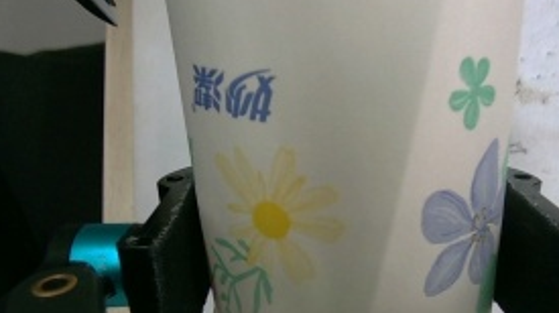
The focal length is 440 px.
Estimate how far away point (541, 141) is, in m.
0.194
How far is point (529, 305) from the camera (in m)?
0.085
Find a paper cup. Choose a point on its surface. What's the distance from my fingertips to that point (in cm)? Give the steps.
Where the fingertips would meet: pixel (343, 244), depth ≈ 11.2 cm
Paper cup: pixel (346, 72), depth ≈ 6.2 cm
Forward = object depth − fingertip depth = 6.2 − 11.2 = -5.0 cm
Right of the fingertips ≈ -0.3 cm
Down from the fingertips ≈ -2.7 cm
Total distance = √(forward² + right² + down²) = √((-5.0)² + (-0.3)² + (-2.7)²) = 5.7 cm
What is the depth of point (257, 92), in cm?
6.6
